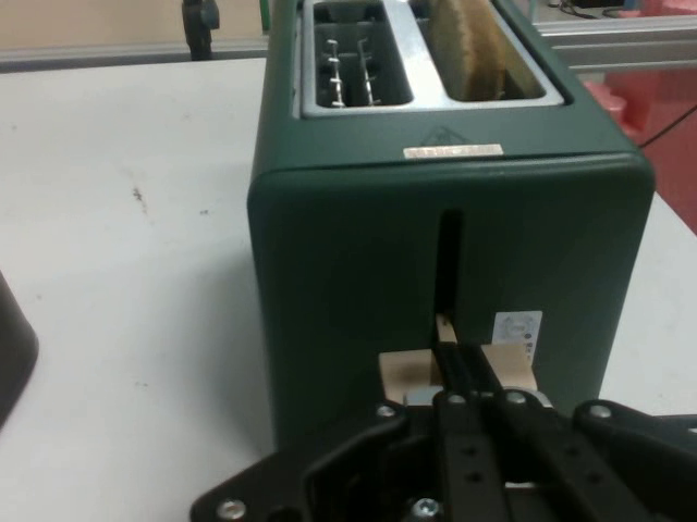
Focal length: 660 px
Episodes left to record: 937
- The spot at pixel <77, 302> vs the spot at pixel <441, 164>: is the first one nearer the camera? Reply YES or NO.
- NO
- what is distance between the toaster at pixel <436, 218> and the spot at pixel <359, 57>
Measure in cm. No need to be exact. Write numbers in words.
- Eighteen centimetres
- what's the real distance the spot at pixel <110, 408> to the spot at pixel <441, 164>
Measure in cm. No need to be exact. Write numbers in words.
- Twenty-three centimetres
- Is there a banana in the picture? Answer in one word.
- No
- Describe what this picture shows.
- A robot gripper reaches toward the front of a dark green toaster with a slice of bread in one slot, sitting on a white table.
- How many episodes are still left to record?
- 937 episodes
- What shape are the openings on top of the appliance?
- Long rectangular slots
